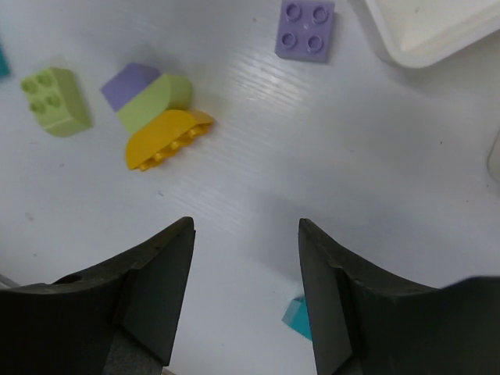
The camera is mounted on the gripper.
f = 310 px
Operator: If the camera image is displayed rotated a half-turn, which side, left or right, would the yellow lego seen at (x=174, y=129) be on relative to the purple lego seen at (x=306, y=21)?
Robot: Right.
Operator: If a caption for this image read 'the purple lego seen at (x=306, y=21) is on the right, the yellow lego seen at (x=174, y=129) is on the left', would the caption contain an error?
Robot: No.
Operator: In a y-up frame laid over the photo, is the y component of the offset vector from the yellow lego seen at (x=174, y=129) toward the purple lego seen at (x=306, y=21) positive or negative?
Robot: Positive.
